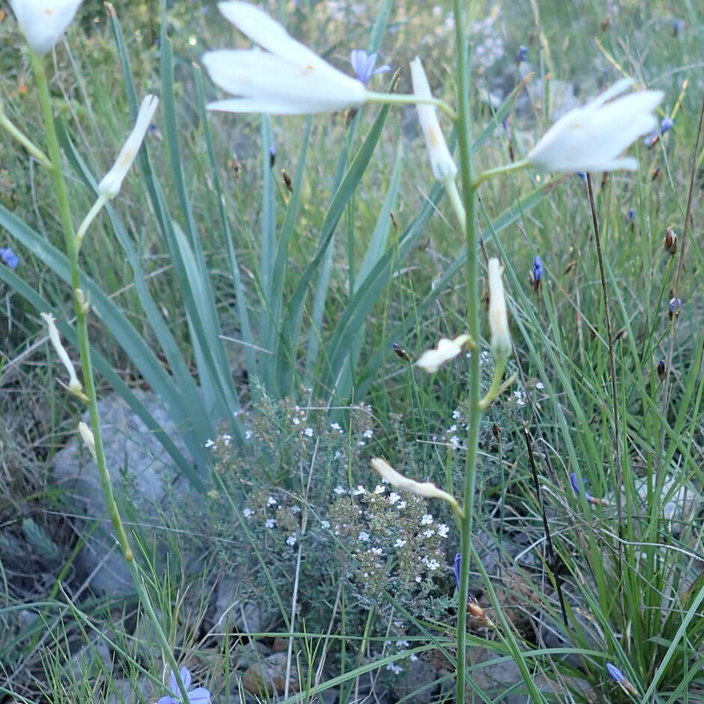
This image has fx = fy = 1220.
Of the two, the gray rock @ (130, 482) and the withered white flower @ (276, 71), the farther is the gray rock.
